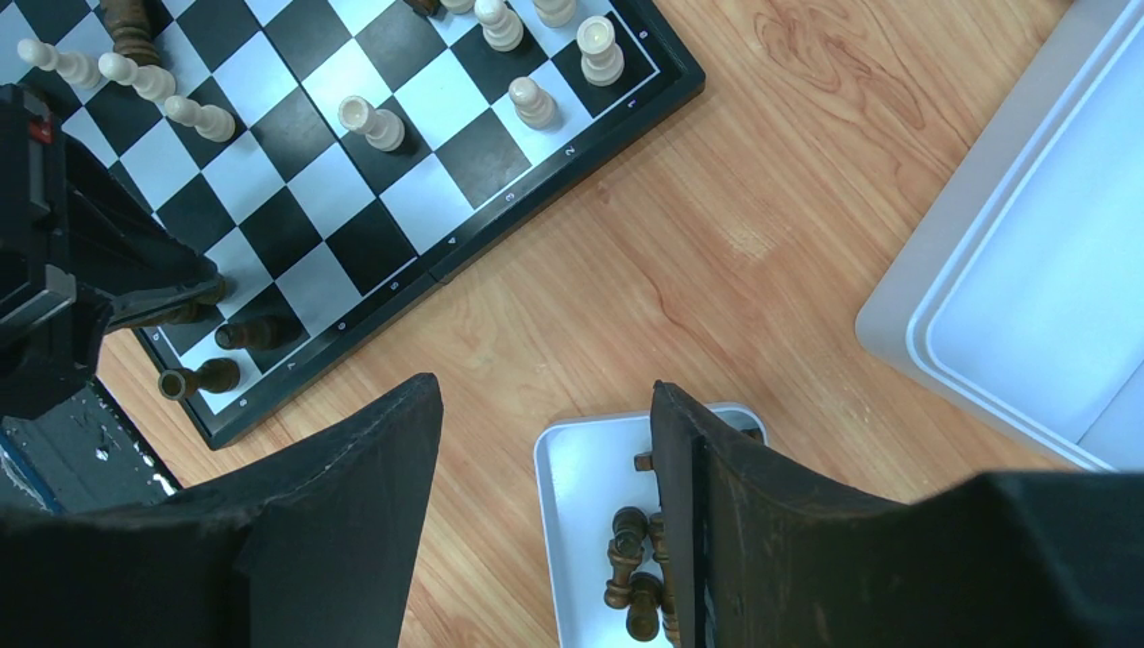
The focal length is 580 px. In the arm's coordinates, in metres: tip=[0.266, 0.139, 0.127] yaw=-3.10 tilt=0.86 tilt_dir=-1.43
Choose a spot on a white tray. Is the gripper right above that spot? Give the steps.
White tray: pixel (590, 482)
Going straight down, the gripper lands at: (586, 353)
Gap right in the picture ≈ 0.002 m
Gap up in the picture ≈ -0.059 m
Picture right, in the arm's axes = (cos(yaw), sin(yaw)) = (cos(-3.10), sin(-3.10)) = (-0.999, -0.042)
Picture up, in the arm's axes = (-sin(yaw), cos(yaw)) = (0.042, -0.999)
Move = gap right * picture right + gap up * picture up = 0.002 * (-0.999, -0.042) + (-0.059) * (0.042, -0.999) = (-0.004, 0.059) m
Target = tip + move = (0.266, 0.139) + (-0.004, 0.059) = (0.262, 0.198) m
Length of the move = sqrt((-0.004)^2 + 0.059^2) = 0.059 m
Lined up (within 0.02 m)? 0.059 >= 0.02, so no
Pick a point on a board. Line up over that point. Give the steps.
Board: pixel (335, 226)
Going straight down, the gripper lands at: (586, 353)
Gap right in the picture ≈ -0.112 m
Gap up in the picture ≈ 0.059 m
Picture right, in the arm's axes = (cos(yaw), sin(yaw)) = (cos(-3.10), sin(-3.10)) = (-0.999, -0.042)
Picture up, in the arm's axes = (-sin(yaw), cos(yaw)) = (0.042, -0.999)
Move = gap right * picture right + gap up * picture up = -0.112 * (-0.999, -0.042) + 0.059 * (0.042, -0.999) = (0.114, -0.054) m
Target = tip + move = (0.266, 0.139) + (0.114, -0.054) = (0.380, 0.085) m
Length of the move = sqrt(0.114^2 + (-0.054)^2) = 0.126 m
Already lined up (within 0.02 m)? 0.126 >= 0.02, so no
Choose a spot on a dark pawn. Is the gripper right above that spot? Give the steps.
Dark pawn: pixel (216, 378)
Going straight down, the gripper lands at: (586, 353)
Gap right in the picture ≈ -0.167 m
Gap up in the picture ≈ -0.010 m
Picture right, in the arm's axes = (cos(yaw), sin(yaw)) = (cos(-3.10), sin(-3.10)) = (-0.999, -0.042)
Picture up, in the arm's axes = (-sin(yaw), cos(yaw)) = (0.042, -0.999)
Move = gap right * picture right + gap up * picture up = -0.167 * (-0.999, -0.042) + (-0.010) * (0.042, -0.999) = (0.166, 0.017) m
Target = tip + move = (0.266, 0.139) + (0.166, 0.017) = (0.432, 0.156) m
Length of the move = sqrt(0.166^2 + 0.017^2) = 0.167 m
Lined up (within 0.02 m)? 0.167 >= 0.02, so no
